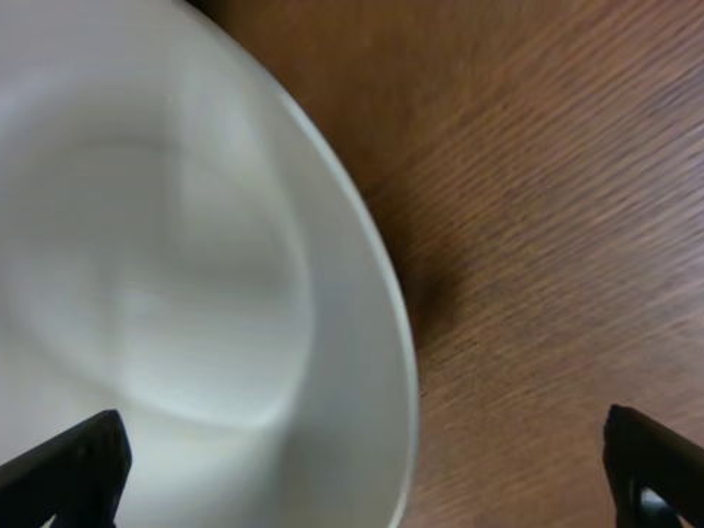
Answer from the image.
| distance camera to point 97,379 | 19.1 cm. |
